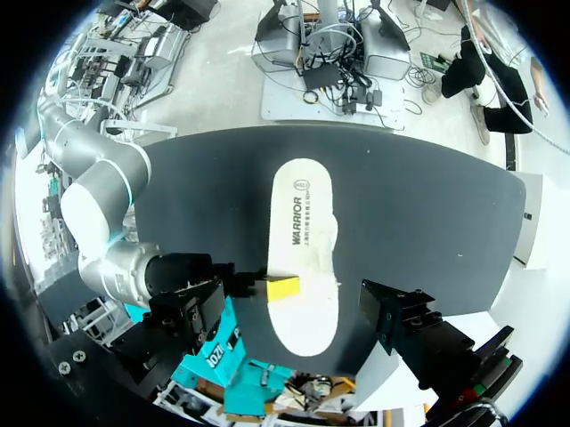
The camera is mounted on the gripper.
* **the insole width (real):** 7.0 cm.
